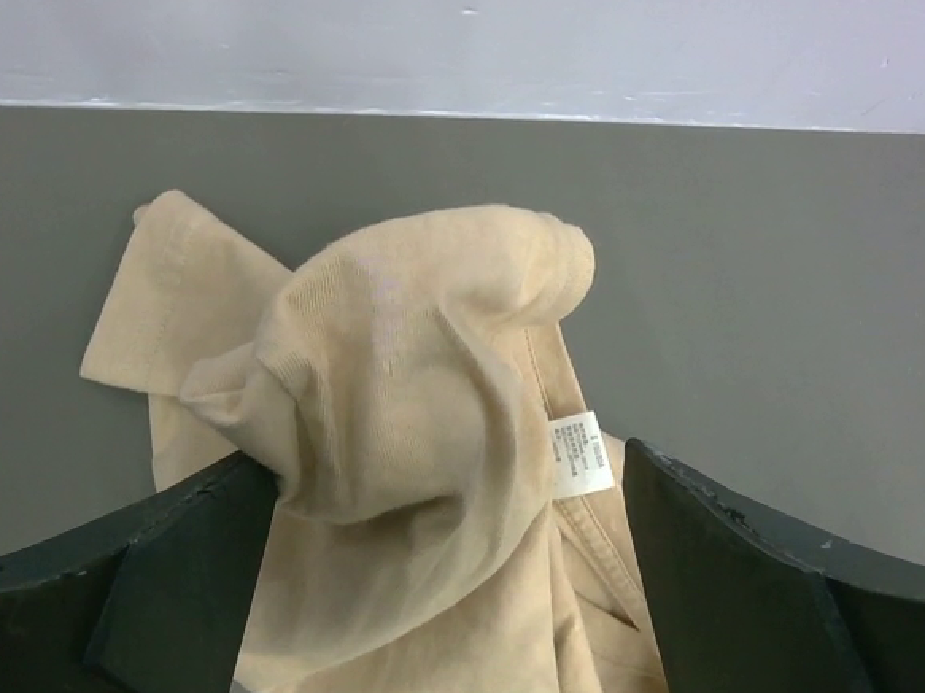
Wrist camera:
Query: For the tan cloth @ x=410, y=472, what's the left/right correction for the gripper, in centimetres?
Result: I'd say 0.9 cm to the left.
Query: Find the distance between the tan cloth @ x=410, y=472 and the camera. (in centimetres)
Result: Looks like 15.3 cm.
